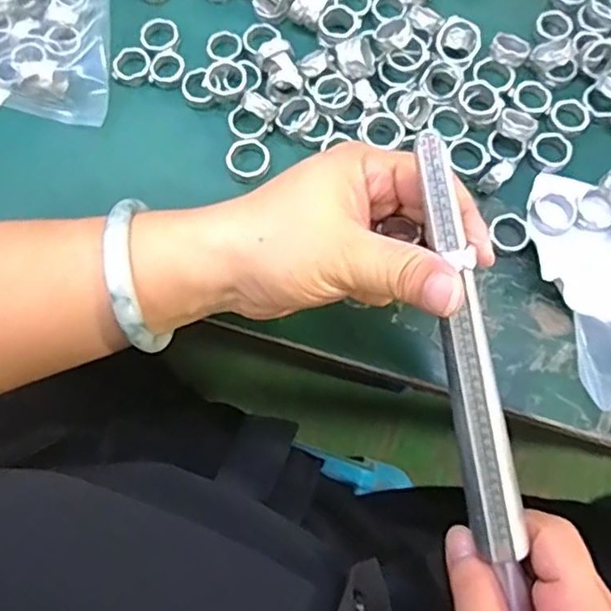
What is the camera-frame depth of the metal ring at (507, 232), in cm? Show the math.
Opposite edges: (509, 212), (509, 256)
Actual span parallel to the image plane ≈ 2.2 cm
Span in the image = 256 - 212 = 44 px
Focal length ≈ 630 px
Distance from the camera = focal length × actual span / span in the image = 630 × 2.2 / 44 = 31.5 cm
